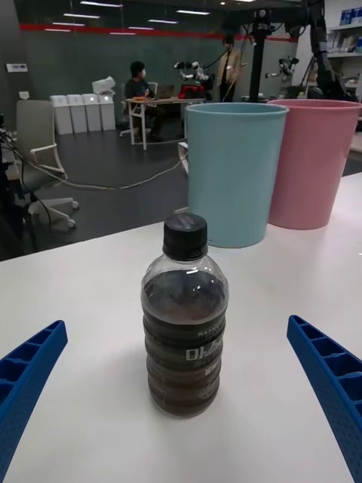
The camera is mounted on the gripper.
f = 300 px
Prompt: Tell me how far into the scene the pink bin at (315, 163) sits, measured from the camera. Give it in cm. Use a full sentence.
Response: Seen from the camera, the pink bin at (315, 163) lies at a depth of 51.2cm.

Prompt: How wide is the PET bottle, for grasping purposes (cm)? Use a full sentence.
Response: The breadth of the PET bottle is about 6.1cm.

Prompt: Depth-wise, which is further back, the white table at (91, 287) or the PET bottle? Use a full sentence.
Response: Comparing the white table with the PET bottle, the object at greater depth is the white table.

